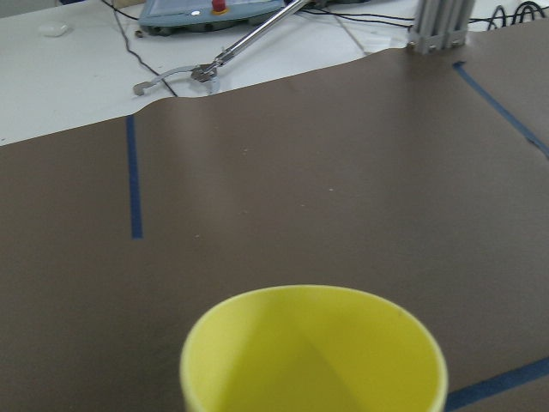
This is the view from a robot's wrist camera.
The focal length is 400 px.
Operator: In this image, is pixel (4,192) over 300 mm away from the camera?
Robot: yes
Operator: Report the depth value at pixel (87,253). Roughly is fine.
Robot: about 356 mm
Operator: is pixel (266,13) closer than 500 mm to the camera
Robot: no
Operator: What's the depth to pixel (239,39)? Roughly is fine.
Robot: about 741 mm
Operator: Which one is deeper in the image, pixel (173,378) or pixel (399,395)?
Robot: pixel (173,378)
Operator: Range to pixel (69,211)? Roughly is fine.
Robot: about 391 mm
